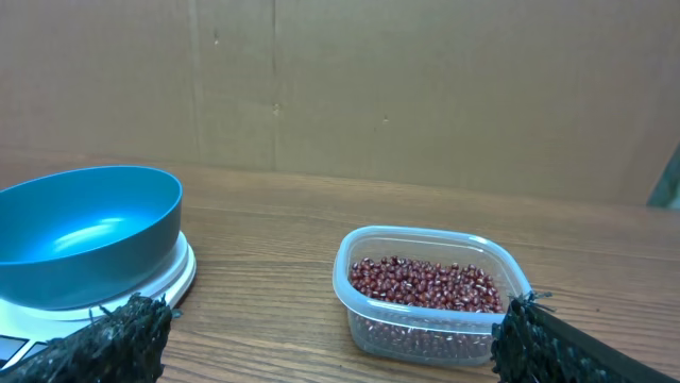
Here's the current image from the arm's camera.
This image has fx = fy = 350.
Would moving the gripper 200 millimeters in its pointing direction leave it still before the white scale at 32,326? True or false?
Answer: False.
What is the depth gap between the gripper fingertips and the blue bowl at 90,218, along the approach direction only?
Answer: 25.0 centimeters.
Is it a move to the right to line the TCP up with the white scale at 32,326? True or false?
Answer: False.
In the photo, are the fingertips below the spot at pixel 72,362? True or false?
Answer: False.
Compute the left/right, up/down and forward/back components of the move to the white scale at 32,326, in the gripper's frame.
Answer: Left 24.8 centimeters, then down 14.5 centimeters, then forward 13.3 centimeters.
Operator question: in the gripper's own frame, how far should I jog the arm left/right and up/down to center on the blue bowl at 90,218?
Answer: Left 26.8 centimeters, then down 11.1 centimeters.
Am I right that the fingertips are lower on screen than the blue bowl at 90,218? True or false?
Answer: True.
